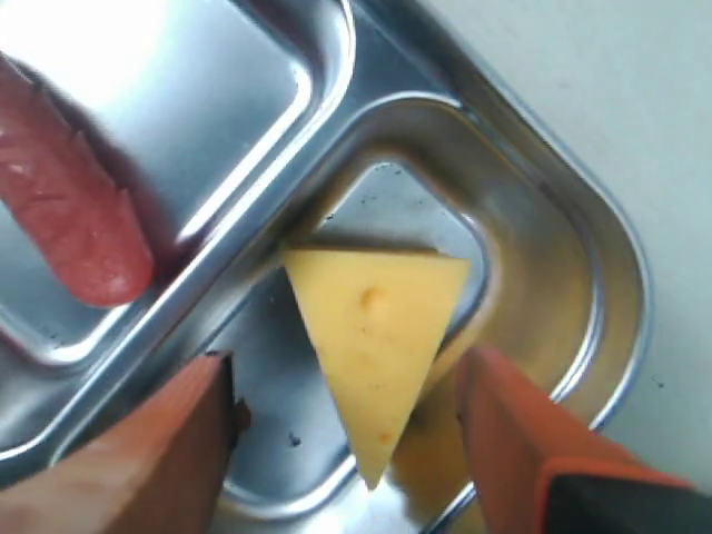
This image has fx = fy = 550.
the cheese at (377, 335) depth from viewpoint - 0.152 meters
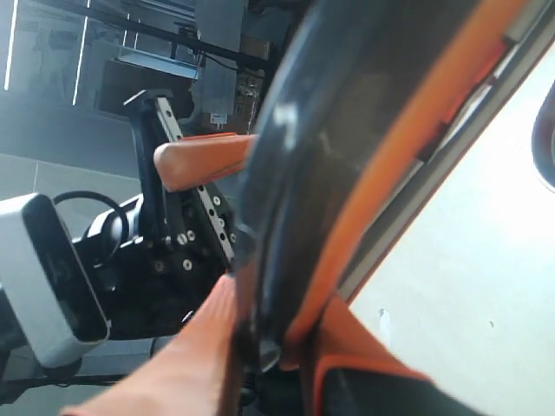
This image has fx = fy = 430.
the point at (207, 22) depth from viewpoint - 1.883 meters
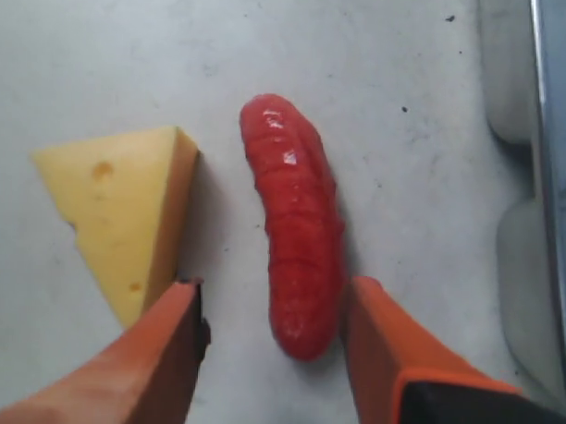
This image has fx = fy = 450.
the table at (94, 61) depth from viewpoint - 0.192 meters
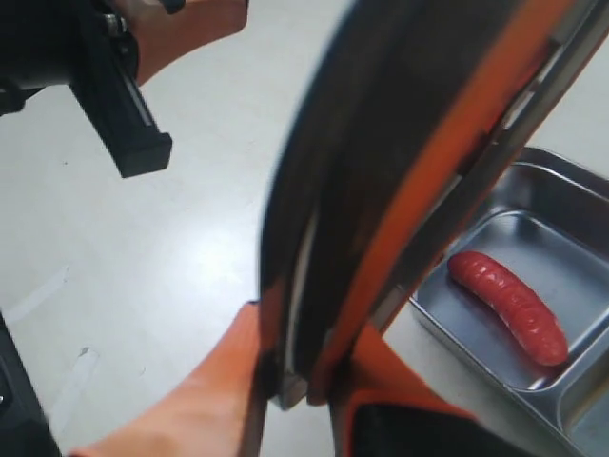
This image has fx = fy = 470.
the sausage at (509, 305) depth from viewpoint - 0.315 meters
